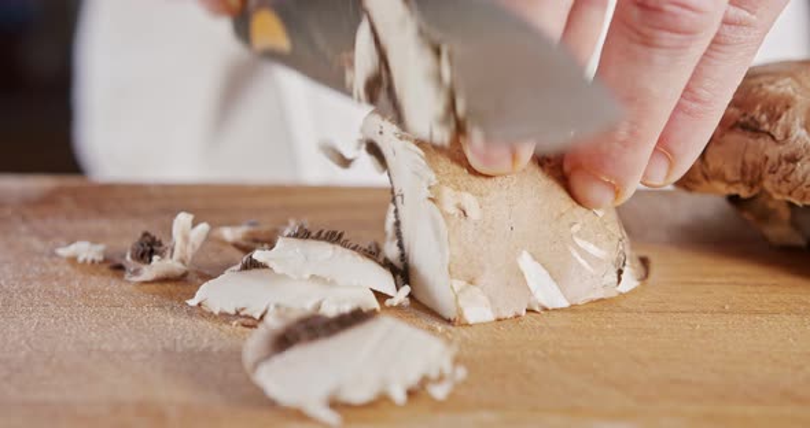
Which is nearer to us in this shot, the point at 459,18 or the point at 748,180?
point at 459,18
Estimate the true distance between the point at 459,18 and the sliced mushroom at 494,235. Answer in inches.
2.3
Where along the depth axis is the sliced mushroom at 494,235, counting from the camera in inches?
12.7
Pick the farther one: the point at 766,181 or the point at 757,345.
point at 766,181
